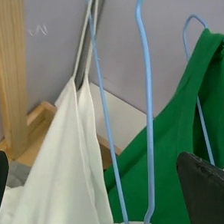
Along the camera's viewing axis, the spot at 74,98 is 38.4 cm out.
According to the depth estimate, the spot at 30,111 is 64.4 cm from the camera.
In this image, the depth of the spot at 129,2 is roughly 59.4 cm.
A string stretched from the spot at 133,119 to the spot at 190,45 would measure 24.8 cm.
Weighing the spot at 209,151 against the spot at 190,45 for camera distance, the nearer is the spot at 209,151.
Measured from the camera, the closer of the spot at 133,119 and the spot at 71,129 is the spot at 71,129.
